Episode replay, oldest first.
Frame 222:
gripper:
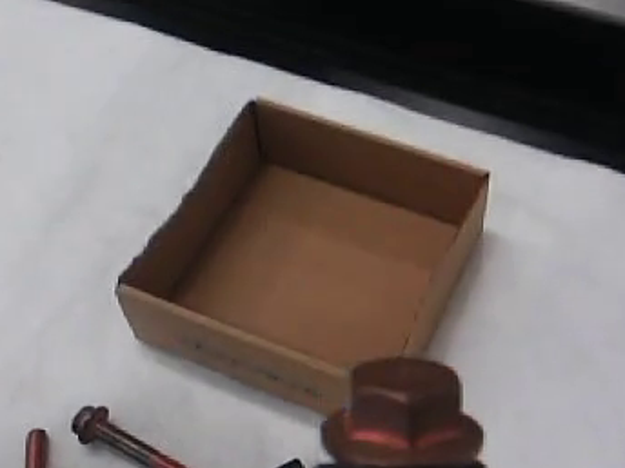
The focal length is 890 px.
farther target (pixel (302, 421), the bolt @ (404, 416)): Pixel (302, 421)
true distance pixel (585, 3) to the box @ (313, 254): 0.24 meters
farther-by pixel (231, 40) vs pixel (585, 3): 0.10 meters
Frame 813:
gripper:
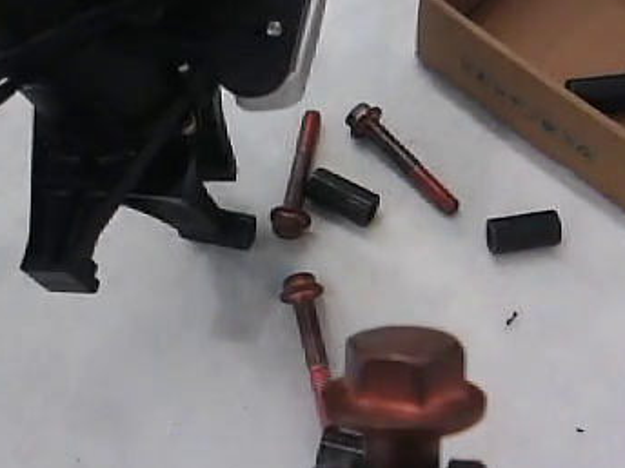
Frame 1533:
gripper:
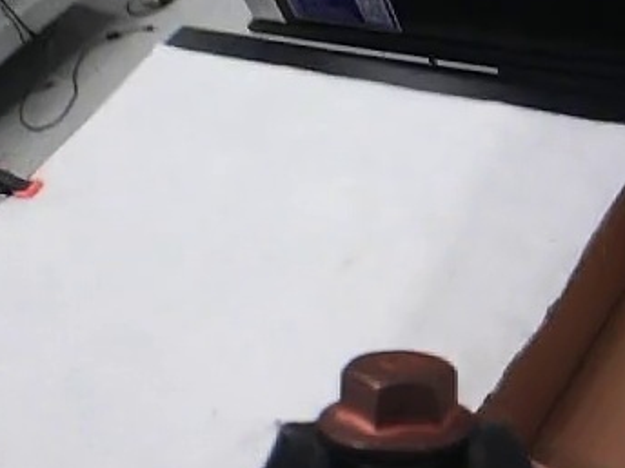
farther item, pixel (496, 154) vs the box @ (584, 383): Pixel (496, 154)
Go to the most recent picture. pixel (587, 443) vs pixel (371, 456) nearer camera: Pixel (371, 456)
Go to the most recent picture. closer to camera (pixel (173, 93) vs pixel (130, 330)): Pixel (130, 330)
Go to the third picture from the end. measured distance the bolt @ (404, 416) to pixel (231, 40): 0.58 meters
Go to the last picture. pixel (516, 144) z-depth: 0.51 meters
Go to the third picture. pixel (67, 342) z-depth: 0.57 meters
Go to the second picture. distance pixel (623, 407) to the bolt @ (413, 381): 0.34 meters
